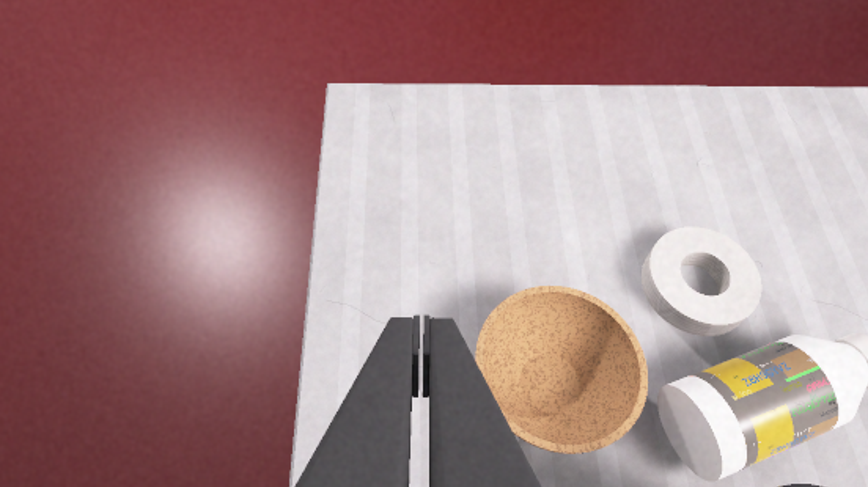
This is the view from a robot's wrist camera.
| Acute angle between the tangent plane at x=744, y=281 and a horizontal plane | 0 degrees |
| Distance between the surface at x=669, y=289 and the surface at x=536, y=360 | 10 centimeters |
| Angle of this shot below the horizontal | 60 degrees |
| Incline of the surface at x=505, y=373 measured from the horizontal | 43 degrees |
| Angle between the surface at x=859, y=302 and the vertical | 90 degrees |
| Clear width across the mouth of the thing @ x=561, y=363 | 9 centimeters |
